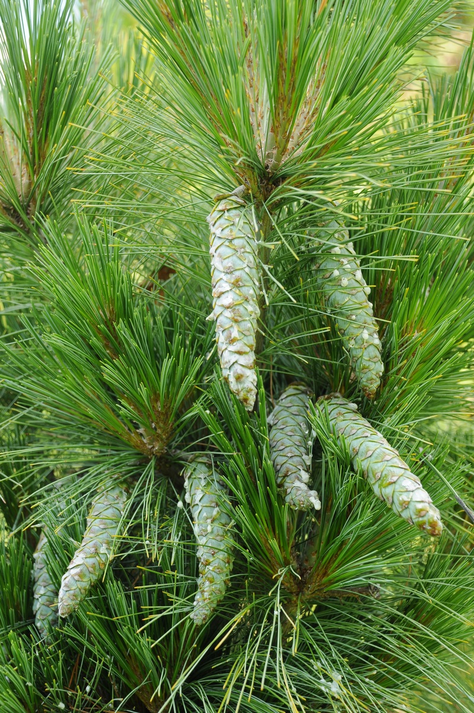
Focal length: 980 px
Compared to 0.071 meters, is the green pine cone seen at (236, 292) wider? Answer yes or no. No
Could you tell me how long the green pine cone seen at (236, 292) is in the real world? Approximately 0.145 meters
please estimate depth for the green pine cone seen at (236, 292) Approximately 0.653 meters
